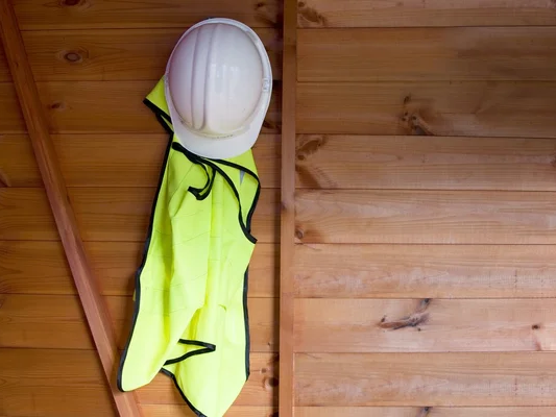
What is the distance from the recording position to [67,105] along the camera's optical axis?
4.73 ft

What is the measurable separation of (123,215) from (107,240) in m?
0.09

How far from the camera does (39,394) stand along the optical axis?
1559 millimetres

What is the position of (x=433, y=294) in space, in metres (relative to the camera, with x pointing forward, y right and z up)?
(1.44, 0.45, -0.25)

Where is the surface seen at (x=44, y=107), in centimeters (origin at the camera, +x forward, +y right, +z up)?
(145, -68, 29)

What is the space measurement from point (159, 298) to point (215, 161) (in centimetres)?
41

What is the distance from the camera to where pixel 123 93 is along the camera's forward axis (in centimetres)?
143

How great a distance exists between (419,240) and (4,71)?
1.30 meters

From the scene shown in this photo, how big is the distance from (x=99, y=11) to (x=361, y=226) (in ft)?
3.16

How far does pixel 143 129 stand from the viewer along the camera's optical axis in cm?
143

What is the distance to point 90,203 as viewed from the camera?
4.82 feet

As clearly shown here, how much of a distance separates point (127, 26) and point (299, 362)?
1.09 m

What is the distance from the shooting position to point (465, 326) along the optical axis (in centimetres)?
144

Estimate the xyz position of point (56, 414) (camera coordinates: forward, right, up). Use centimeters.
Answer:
(157, -69, -65)

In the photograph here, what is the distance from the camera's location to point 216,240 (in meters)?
1.34

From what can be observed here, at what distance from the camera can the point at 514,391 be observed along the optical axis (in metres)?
1.46

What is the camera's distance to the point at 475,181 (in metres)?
1.40

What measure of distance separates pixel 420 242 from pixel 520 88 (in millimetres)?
513
